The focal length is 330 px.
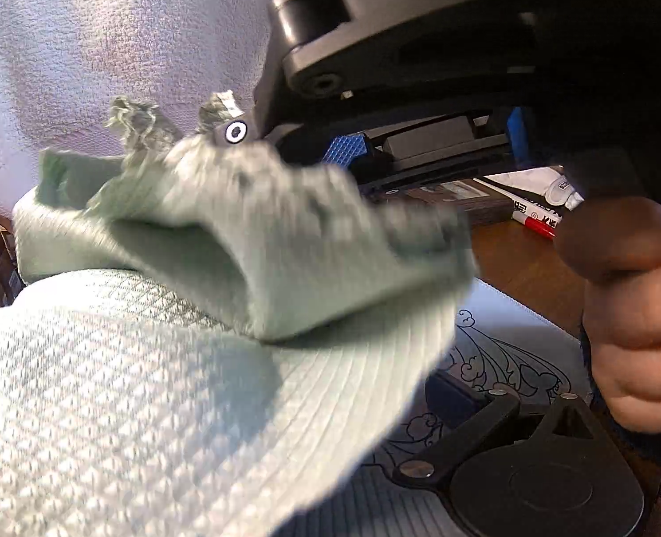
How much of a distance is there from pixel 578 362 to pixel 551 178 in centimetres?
21.6

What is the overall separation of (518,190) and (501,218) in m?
0.04

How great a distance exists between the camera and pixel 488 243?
27.7cm

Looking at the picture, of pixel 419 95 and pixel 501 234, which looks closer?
pixel 419 95

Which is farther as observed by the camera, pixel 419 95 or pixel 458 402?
pixel 458 402

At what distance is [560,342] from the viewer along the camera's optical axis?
0.17 meters

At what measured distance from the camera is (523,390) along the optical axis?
0.459ft

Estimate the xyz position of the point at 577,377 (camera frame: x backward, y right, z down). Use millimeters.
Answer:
(-144, 144, 60)

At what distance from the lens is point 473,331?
0.587 feet

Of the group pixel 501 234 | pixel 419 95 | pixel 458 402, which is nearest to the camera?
pixel 419 95

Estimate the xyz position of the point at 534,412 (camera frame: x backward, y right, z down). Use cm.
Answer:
(-8.9, 7.0, 4.8)

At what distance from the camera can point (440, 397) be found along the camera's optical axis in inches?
4.50

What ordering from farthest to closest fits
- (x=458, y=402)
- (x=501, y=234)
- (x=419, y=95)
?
(x=501, y=234)
(x=458, y=402)
(x=419, y=95)

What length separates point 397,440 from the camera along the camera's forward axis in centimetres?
11.6

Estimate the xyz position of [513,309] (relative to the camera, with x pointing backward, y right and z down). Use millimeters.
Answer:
(-199, 124, 26)

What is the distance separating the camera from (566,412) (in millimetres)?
75

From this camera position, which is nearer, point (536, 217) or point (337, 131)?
point (337, 131)

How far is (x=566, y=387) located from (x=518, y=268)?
12.5 cm

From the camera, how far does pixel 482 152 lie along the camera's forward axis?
8.2 centimetres

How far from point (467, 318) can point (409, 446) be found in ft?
0.33

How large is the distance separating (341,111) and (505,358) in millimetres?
160

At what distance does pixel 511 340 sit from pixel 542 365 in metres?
0.03

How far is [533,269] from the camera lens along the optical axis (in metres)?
0.24
